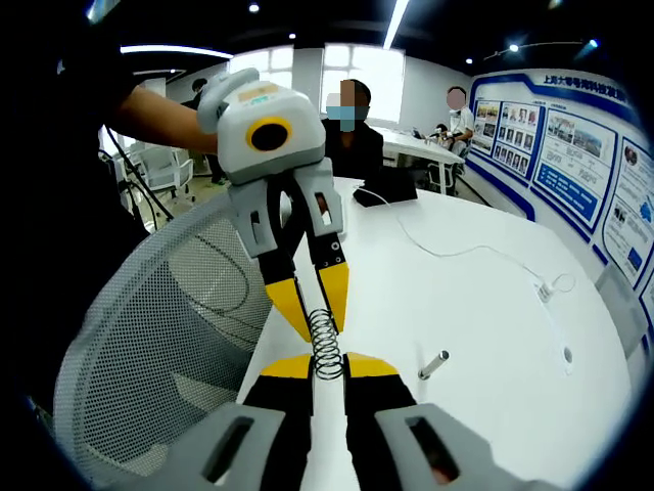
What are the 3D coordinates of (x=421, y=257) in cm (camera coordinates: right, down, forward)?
(18.8, 0.8, 42.0)

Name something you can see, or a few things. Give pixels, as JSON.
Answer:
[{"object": "spring", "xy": [325, 347]}]

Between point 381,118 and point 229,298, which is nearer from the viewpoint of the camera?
point 229,298

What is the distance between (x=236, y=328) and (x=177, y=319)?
0.096m

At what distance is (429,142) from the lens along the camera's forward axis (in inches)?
94.46

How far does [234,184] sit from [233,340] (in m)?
0.228

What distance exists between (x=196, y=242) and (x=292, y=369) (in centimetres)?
23.0

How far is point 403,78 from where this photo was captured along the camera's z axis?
3.125 metres

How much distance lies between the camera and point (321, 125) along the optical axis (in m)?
0.127

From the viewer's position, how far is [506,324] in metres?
0.277

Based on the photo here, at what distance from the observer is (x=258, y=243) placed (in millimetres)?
148

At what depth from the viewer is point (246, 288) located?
1.007 feet

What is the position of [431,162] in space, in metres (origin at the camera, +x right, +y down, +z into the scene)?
(1.127, -1.017, 2.066)

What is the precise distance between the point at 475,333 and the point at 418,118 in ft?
15.402

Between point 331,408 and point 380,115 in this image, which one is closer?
point 331,408

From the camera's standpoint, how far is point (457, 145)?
2.099 metres

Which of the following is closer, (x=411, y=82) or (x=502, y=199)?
(x=502, y=199)

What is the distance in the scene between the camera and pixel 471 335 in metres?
0.269
